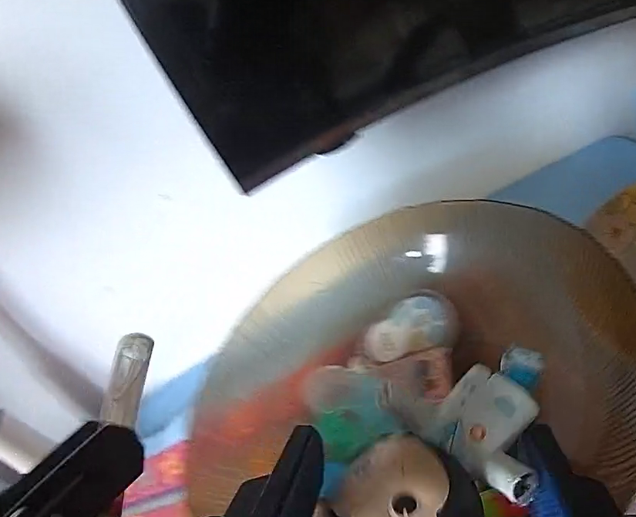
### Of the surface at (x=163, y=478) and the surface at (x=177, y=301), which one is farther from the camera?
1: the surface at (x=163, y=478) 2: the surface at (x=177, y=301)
2

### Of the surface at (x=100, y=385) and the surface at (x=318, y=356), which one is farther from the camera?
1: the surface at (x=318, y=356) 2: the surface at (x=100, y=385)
2

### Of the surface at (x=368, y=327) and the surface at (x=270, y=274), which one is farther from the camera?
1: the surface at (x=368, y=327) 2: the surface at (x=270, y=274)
2

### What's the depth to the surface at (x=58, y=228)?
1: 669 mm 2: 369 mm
2

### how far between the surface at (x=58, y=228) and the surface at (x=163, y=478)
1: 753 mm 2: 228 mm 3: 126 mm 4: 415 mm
2

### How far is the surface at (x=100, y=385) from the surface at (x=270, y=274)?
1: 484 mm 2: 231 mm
2

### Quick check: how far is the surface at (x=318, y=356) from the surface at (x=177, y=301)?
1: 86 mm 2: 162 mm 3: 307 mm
2

